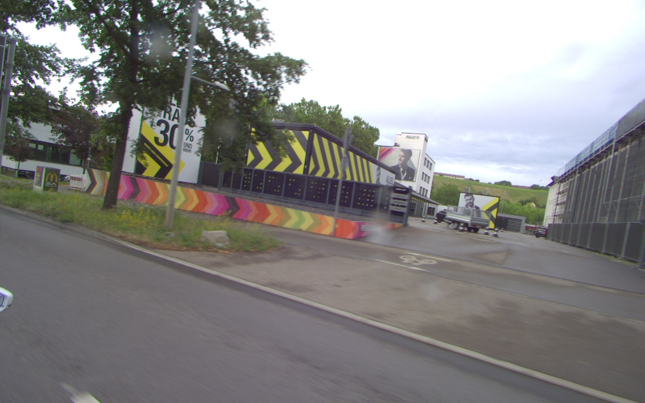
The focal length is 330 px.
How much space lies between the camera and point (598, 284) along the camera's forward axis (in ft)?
29.7

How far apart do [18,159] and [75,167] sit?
39.8 ft

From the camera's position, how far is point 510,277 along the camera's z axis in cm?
864

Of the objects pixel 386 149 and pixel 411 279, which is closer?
pixel 411 279

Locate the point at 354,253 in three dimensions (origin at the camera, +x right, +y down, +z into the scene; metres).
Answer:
(0.89, 1.21, 9.76)

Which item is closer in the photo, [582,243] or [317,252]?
[317,252]

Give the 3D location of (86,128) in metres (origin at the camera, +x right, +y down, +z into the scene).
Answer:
(-20.73, -6.88, 28.93)

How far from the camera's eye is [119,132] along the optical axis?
11.5 metres

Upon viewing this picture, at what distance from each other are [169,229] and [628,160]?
3733 centimetres

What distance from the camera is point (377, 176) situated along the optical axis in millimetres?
40244

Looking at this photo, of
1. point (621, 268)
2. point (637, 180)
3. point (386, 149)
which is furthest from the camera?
point (386, 149)

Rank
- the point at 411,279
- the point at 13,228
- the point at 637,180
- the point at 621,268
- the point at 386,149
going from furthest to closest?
1. the point at 386,149
2. the point at 637,180
3. the point at 621,268
4. the point at 13,228
5. the point at 411,279

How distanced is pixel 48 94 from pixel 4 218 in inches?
547

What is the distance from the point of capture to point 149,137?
845 inches

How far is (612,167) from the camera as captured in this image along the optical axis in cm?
3307

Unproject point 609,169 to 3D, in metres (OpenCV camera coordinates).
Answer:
(29.38, -4.12, 34.15)

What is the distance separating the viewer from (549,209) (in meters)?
74.5

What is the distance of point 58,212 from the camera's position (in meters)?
10.9

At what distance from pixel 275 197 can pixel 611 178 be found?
1318 inches

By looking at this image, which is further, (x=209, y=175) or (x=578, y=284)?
(x=209, y=175)

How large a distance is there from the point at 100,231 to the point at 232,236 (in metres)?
3.56

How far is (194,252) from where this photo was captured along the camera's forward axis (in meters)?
8.10

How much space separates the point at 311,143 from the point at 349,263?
1884cm
